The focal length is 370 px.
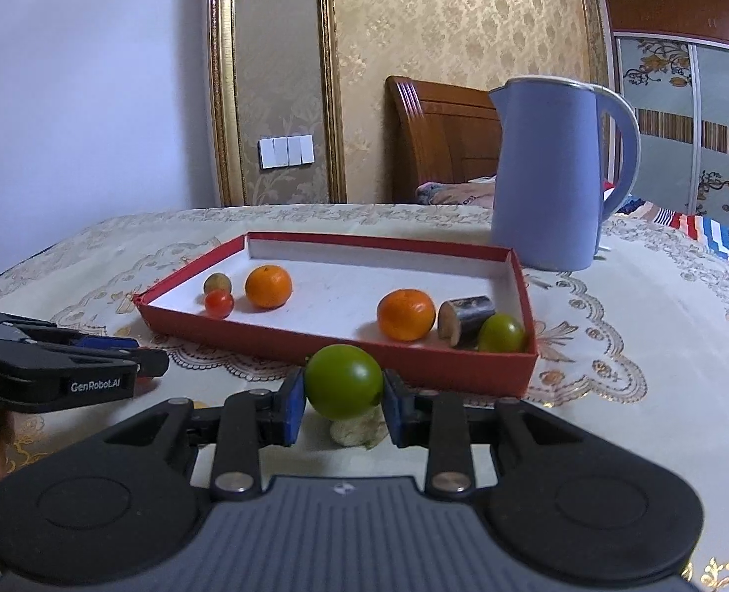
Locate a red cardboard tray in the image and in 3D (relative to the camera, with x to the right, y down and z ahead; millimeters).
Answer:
[274, 346], at (-62, 35, 250)

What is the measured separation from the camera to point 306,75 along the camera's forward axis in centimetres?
97.5

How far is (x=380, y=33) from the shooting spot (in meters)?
1.095

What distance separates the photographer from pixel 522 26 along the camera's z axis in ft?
4.814

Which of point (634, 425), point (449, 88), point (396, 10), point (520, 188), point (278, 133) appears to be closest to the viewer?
point (634, 425)

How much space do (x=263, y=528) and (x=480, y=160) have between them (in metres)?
1.554

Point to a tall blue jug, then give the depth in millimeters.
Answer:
(549, 170), 368 millimeters

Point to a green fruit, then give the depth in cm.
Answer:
(343, 381), 12.6 cm

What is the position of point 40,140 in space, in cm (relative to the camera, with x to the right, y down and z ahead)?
(-88.3, -42.6, 65.1)

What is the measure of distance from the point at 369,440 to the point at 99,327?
0.289m

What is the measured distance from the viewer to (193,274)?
0.356 metres

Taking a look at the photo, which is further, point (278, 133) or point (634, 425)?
point (278, 133)

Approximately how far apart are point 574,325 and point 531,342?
0.329ft

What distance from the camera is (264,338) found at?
0.248 meters

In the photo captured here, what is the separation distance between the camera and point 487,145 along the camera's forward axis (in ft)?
4.639

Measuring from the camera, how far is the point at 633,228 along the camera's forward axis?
564 mm

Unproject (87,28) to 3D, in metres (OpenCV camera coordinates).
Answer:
(-0.772, -0.757, 0.604)

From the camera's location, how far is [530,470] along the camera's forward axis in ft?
0.189

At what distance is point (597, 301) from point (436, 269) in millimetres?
175

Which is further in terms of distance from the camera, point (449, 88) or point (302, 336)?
point (449, 88)
